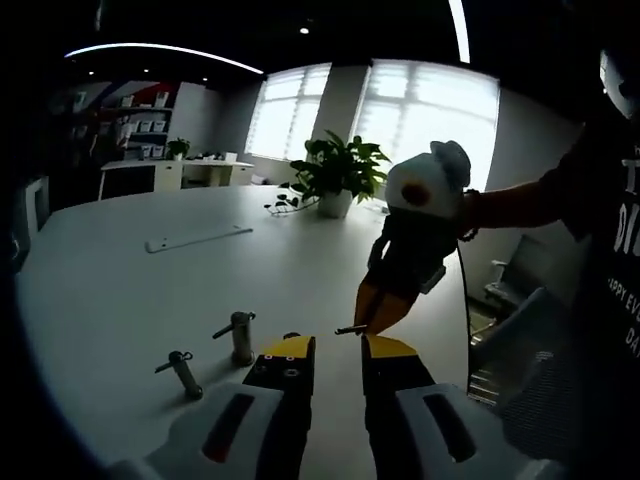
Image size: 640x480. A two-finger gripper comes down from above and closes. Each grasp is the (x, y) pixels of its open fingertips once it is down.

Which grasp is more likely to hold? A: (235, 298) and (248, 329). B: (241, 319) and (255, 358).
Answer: B

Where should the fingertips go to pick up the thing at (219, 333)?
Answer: [[218, 325], [271, 346]]

